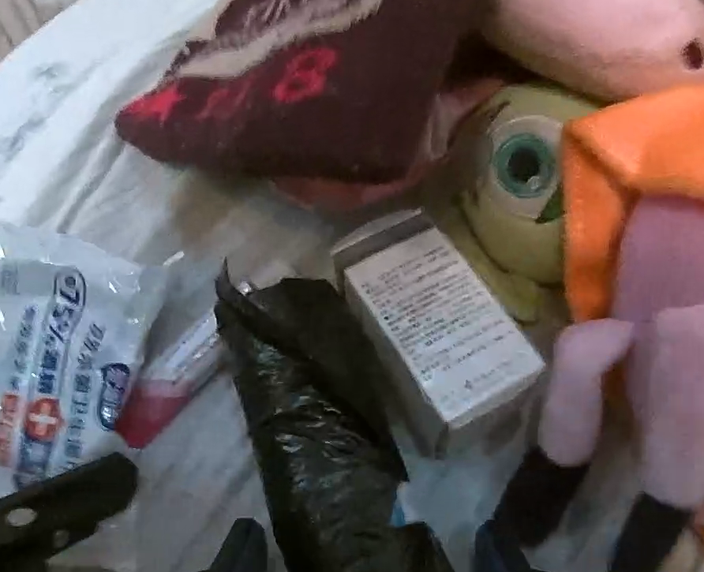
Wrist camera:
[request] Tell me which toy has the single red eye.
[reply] No toy has a single red eye; the one-eyed green plush has a teal eye.
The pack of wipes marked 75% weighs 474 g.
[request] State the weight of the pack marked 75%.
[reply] The pack marked 75% weighs 474 g.
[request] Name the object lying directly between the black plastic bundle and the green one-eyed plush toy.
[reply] The white box with printed text
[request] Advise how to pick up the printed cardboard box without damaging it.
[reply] Grip opposite sides gently, without crushing it
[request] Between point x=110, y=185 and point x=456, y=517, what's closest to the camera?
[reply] Pretty sure it's point x=456, y=517.
